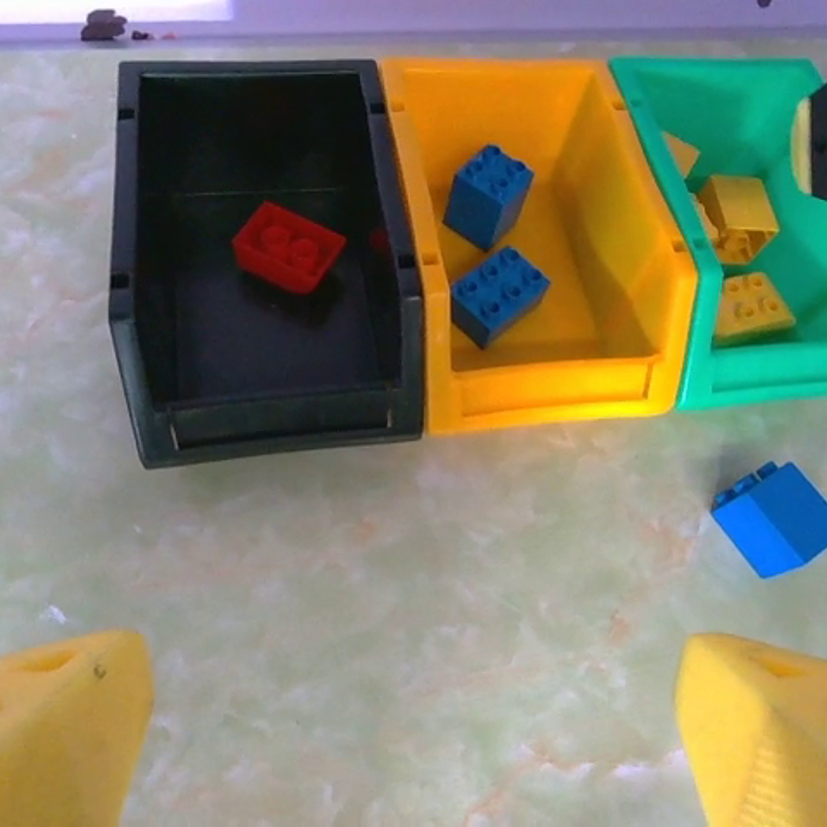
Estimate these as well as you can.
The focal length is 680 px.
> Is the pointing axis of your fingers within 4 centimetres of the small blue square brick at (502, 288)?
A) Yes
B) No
B
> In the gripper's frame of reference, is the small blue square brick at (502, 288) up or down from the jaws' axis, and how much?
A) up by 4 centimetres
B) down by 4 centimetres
B
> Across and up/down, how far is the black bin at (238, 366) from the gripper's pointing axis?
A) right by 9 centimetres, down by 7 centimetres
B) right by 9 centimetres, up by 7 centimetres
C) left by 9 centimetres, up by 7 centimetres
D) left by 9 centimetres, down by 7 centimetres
D
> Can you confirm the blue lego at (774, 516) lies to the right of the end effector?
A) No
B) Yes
B
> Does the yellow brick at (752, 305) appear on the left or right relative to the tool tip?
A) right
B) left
A
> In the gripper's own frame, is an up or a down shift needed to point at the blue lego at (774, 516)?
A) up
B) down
B
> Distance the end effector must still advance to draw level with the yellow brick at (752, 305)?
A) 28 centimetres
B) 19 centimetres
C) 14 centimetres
A
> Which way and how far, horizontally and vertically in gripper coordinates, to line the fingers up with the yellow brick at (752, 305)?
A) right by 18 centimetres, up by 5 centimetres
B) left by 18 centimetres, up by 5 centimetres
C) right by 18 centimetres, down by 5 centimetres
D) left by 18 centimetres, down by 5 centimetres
C
